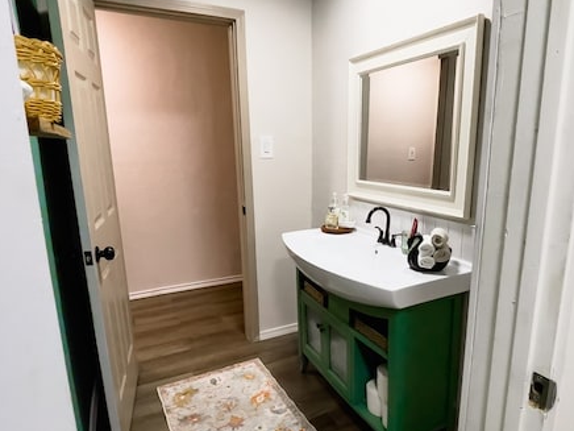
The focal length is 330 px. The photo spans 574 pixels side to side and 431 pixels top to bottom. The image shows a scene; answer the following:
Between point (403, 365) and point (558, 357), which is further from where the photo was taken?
point (403, 365)

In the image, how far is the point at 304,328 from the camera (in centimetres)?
187

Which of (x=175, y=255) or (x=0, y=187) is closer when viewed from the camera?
(x=0, y=187)

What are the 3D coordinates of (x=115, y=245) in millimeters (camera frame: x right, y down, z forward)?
(-847, 144, 1639)

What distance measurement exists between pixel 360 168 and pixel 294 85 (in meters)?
0.72

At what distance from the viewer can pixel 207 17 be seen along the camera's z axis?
5.89 ft

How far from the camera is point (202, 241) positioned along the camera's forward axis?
10.1 ft

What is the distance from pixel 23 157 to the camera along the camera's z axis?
1.38 ft

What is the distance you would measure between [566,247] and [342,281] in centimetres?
85

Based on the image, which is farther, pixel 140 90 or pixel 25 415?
pixel 140 90

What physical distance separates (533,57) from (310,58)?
1873mm

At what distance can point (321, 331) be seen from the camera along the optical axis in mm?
1684

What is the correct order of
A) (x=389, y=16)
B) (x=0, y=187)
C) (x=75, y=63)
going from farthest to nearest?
(x=389, y=16), (x=75, y=63), (x=0, y=187)

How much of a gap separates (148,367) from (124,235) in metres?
1.16

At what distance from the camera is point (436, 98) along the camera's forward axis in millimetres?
1384

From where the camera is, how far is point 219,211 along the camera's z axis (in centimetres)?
308

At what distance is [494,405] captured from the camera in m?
0.55

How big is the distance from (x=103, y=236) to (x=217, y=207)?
168cm

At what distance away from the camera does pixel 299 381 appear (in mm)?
1913

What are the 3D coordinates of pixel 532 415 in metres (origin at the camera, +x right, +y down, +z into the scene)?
(0.36, 0.29, 0.51)

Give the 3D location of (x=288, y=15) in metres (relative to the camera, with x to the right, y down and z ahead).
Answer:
(0.01, -1.24, 1.98)

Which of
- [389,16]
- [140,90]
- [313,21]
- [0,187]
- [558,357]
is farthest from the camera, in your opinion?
[140,90]

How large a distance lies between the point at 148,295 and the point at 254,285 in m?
1.26
